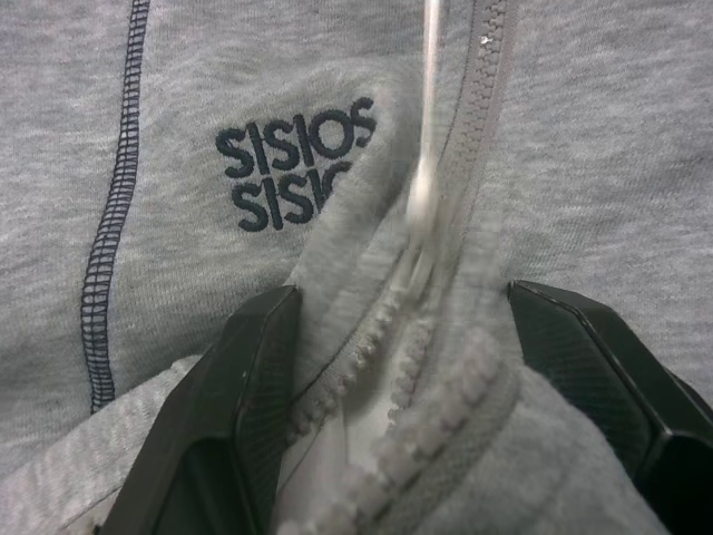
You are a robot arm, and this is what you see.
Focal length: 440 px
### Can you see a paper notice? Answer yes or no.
No

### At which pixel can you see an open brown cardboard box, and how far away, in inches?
Open brown cardboard box not found

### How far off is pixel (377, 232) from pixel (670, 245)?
2.6 in

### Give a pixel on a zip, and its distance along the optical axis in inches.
(475, 145), 4.0 in

